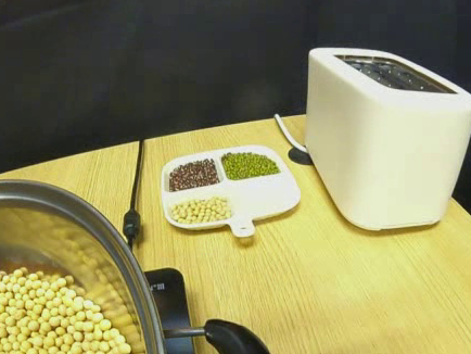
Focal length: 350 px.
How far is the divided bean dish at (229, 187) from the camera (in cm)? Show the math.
Physical span ~ 15.4 cm
Opposite edges: (160, 202), (297, 184)
Span in the image = sqrt((297 - 160)**2 + (202 - 184)**2) = 138 px
Distance = focal length * physical span / span in the image = 350 * 15.4 / 138 = 39.1 cm
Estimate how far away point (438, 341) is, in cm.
20.1
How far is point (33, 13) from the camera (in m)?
0.416
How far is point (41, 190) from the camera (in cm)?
18.0
